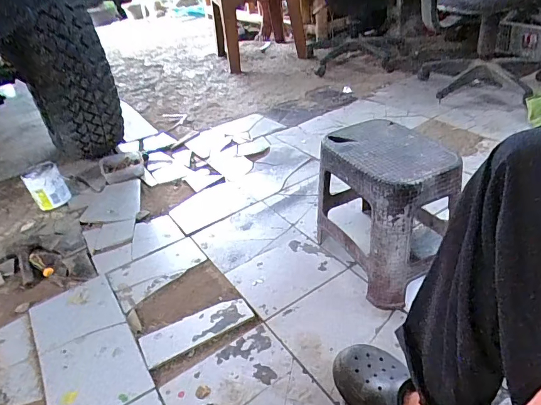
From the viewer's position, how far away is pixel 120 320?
93.5cm

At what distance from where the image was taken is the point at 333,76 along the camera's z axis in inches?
81.80

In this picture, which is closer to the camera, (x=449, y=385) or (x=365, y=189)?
(x=449, y=385)

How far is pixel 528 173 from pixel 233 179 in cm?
104.9

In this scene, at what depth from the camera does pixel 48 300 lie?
3.366ft

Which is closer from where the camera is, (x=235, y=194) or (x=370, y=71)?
(x=235, y=194)

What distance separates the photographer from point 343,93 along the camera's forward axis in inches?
75.60

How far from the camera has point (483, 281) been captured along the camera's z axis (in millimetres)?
471

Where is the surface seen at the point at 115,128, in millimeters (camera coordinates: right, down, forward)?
(-570, -273, 1489)

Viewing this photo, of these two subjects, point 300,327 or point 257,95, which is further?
point 257,95

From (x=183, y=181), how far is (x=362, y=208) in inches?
25.25

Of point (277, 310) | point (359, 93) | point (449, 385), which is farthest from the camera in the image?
point (359, 93)

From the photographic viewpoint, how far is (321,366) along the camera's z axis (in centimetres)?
79.0

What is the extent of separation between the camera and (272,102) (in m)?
1.95

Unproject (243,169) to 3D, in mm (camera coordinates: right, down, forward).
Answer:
(-95, -117, 1439)

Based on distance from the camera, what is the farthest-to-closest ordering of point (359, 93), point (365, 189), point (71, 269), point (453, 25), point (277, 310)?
point (359, 93)
point (453, 25)
point (71, 269)
point (277, 310)
point (365, 189)

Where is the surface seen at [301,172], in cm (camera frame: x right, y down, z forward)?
(10.5, -10.3, 136.7)

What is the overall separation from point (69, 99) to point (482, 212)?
4.236 feet

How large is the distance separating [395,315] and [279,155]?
31.25 inches

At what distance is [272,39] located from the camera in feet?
8.82

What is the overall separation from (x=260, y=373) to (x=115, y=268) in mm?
520

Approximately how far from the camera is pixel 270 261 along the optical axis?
104.4cm

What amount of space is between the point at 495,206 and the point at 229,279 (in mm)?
694
